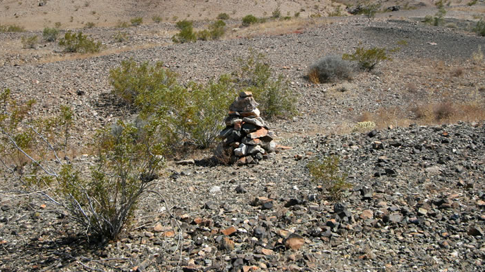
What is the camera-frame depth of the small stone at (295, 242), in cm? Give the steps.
Opposite edges: (284, 241), (304, 241)
Real size across the line of sight ≈ 19.3 cm
Size in pixels = 304 - 284 = 20 px
Focal length ≈ 390 px
Distance from the camera = focal length × real size / size in pixels = 390 × 19.3 / 20 = 376.4 cm
